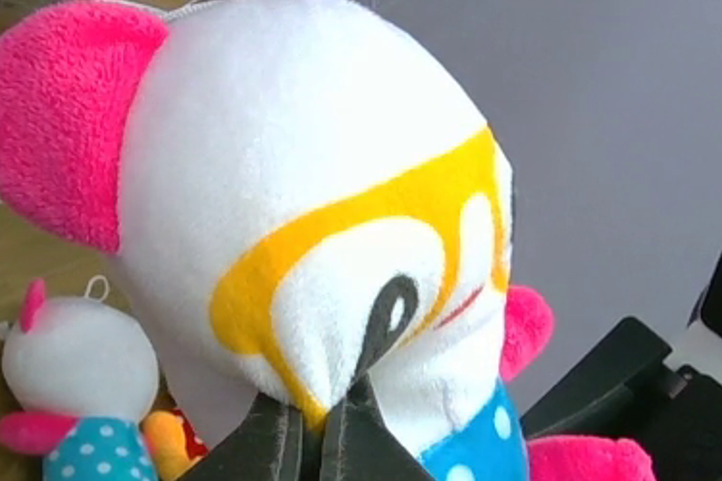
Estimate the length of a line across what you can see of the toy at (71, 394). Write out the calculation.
Actual size ≈ 10.1 cm
Edge pixels: (14, 394), (154, 394)
Size in pixels = 154 − 14 = 140 px
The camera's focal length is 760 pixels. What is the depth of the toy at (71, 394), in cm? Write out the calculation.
Depth = focal length × actual size ÷ size in pixels = 760 × 10.1 ÷ 140 = 54.8 cm
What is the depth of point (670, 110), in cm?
64.2
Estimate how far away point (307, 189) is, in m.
0.11
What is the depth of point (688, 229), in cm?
66.1
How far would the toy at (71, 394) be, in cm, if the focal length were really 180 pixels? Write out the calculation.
Depth = focal length × actual size ÷ size in pixels = 180 × 10.1 ÷ 140 = 13.0 cm
